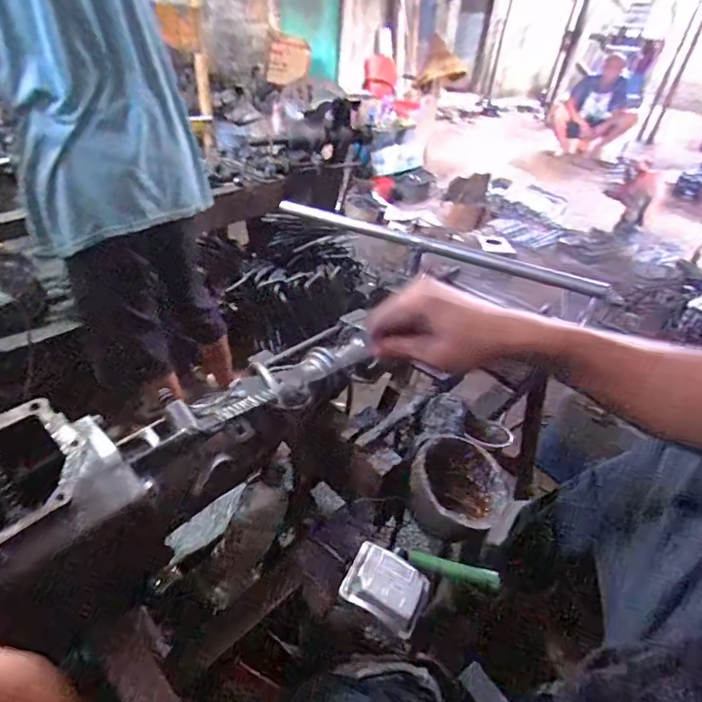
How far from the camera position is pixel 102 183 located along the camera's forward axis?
85.8cm

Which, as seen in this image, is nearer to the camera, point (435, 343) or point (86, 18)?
point (435, 343)

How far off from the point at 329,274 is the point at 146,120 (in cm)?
108.2

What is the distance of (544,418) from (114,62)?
943mm

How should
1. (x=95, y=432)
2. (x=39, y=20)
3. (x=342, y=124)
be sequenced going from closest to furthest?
1. (x=95, y=432)
2. (x=39, y=20)
3. (x=342, y=124)

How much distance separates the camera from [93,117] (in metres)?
0.797

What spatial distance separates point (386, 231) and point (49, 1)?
2.159 ft

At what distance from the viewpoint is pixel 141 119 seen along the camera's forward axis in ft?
2.820

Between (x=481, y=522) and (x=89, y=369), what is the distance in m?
1.423

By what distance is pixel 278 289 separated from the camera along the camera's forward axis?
67.44 inches

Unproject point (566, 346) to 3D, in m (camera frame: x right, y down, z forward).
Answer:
(0.173, -0.003, 0.376)

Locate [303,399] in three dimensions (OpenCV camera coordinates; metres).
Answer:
(-0.064, 0.066, 0.606)

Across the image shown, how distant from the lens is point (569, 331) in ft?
1.250

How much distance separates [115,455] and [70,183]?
678 mm

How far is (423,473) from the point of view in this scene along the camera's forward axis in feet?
1.928

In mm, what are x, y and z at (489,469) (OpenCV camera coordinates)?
(185, 160, 620)

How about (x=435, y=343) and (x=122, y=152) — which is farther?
(x=122, y=152)

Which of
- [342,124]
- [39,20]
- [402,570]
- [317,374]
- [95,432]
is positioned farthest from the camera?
[342,124]

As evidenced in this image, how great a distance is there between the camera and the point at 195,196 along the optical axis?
3.368ft

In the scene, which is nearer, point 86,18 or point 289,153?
point 86,18

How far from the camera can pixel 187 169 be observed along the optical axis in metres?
1.001

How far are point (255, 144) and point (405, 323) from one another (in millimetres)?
1650

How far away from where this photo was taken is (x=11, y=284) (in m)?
1.310
